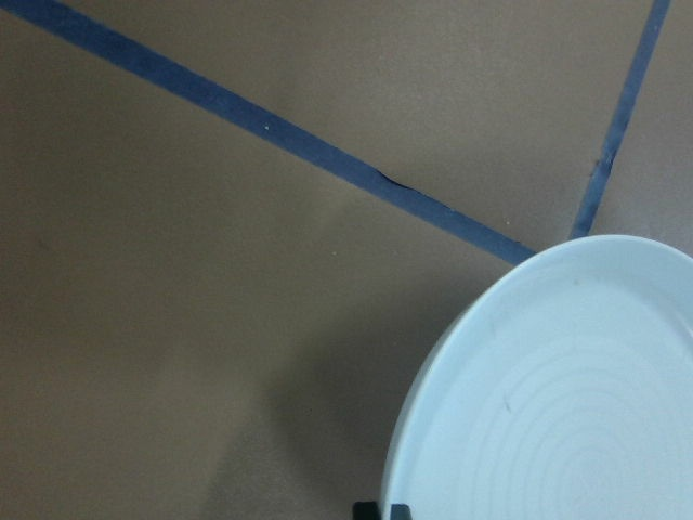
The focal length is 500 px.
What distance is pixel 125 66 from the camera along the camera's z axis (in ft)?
0.525

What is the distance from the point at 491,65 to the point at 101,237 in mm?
163

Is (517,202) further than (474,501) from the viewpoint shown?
Yes

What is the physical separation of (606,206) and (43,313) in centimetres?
23.4

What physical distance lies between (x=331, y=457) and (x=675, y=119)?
22.8cm

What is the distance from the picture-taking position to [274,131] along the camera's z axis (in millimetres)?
178

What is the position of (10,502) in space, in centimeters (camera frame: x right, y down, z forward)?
(-10.7, 7.6, 15.8)

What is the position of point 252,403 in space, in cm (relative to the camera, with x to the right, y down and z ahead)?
(-3.4, 5.1, 18.2)

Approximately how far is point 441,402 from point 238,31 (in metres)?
0.143

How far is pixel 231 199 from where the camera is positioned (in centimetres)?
17.5

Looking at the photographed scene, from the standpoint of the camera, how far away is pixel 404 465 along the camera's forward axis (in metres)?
0.165

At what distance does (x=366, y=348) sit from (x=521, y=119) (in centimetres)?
11.7

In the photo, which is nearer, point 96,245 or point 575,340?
point 96,245

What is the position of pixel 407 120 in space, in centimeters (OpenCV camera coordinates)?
(2.4, -5.5, 19.6)

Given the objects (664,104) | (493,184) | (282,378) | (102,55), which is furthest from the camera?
(664,104)

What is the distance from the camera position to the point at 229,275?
0.578 ft

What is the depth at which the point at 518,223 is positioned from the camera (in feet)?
0.714

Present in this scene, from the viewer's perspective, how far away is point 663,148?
9.66 inches

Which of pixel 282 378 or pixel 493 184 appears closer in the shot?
pixel 282 378

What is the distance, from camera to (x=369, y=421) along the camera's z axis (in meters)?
0.198

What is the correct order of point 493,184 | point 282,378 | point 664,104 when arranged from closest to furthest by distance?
point 282,378, point 493,184, point 664,104

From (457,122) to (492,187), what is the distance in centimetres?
3.1

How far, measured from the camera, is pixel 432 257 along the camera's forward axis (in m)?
0.203
